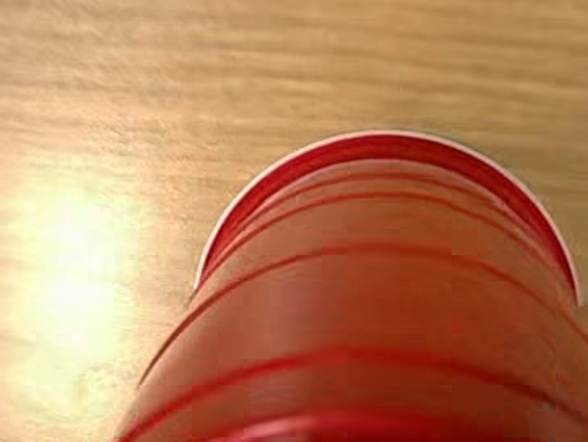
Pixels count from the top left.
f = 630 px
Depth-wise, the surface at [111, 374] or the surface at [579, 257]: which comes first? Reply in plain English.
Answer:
Of the two, the surface at [111, 374] and the surface at [579, 257], the one nearest the camera is the surface at [579, 257].
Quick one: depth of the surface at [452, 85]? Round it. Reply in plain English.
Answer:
The range from the camera to the surface at [452, 85] is 6 inches.
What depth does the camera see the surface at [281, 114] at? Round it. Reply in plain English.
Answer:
From where the picture was taken, the surface at [281, 114] is about 6 inches away.
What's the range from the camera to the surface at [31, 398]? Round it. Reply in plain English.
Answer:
Seen from the camera, the surface at [31, 398] lies at a depth of 7 inches.
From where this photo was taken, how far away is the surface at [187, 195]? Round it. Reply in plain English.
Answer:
The surface at [187, 195] appears at a camera distance of 6 inches.
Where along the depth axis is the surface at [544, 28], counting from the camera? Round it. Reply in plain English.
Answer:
From where the picture was taken, the surface at [544, 28] is about 6 inches away.
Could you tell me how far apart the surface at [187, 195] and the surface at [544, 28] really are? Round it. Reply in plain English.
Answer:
The actual distance between the surface at [187, 195] and the surface at [544, 28] is close to 4 inches.
